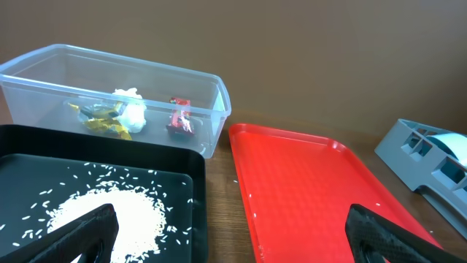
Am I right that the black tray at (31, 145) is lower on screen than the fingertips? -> No
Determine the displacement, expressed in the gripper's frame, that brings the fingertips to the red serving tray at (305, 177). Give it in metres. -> 0.132 metres to the right, 0.195 metres down and 0.285 metres forward
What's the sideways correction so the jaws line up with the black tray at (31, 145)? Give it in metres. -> 0.268 metres to the left
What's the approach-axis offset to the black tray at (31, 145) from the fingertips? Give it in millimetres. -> 200 millimetres
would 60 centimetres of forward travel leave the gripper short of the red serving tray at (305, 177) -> No
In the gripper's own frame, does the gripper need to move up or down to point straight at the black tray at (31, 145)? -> Down
